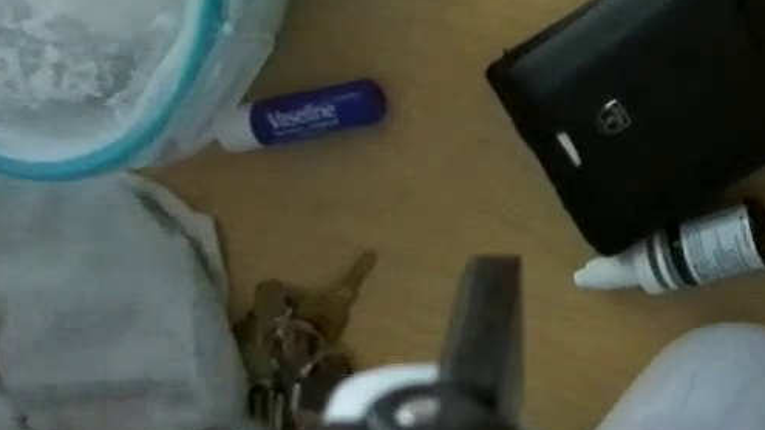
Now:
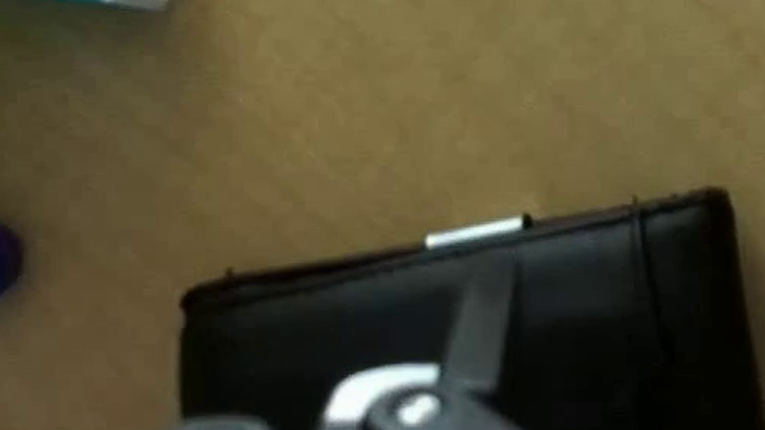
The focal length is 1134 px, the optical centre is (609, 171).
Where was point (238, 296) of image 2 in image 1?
[514, 57]
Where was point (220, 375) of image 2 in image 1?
[529, 98]
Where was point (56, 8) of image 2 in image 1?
out of view
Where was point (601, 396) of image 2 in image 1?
[718, 20]
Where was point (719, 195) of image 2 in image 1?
out of view
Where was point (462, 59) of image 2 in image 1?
out of view
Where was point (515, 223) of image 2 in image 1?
out of view
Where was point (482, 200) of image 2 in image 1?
out of view
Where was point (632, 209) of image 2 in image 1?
out of view
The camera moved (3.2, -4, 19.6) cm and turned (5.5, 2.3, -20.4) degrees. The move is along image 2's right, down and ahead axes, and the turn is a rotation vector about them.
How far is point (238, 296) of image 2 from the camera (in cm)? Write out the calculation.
Same point in image 1: (514, 57)
Lens distortion: small
With the camera's turn undone = (514, 57) rotated by (-5.5, -2.3, 20.4) degrees = (496, 130)
Disparity in x = 496 - 238 = 258 px
Pixels from centre = 496 - 609 = -113 px
Depth = (focal length · move right - pixels from centre · move ahead) / disparity = (1134 · 3.2 - (-113) · 19.6) / 258 = (3628.8 - (-2214.8)) / 258 = 5843.6 / 258 = 22.6 cm
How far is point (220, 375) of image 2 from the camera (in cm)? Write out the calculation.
Same point in image 1: (529, 98)
Lens distortion: small
With the camera's turn undone = (529, 98) rotated by (-5.5, -2.3, 20.4) degrees = (496, 173)
Disparity in x = 496 - 220 = 276 px
Pixels from centre = 496 - 609 = -113 px
Depth = (focal length · move right - pixels from centre · move ahead) / disparity = (1134 · 3.2 - (-113) · 19.6) / 276 = (3628.8 - (-2214.8)) / 276 = 5843.6 / 276 = 21.2 cm
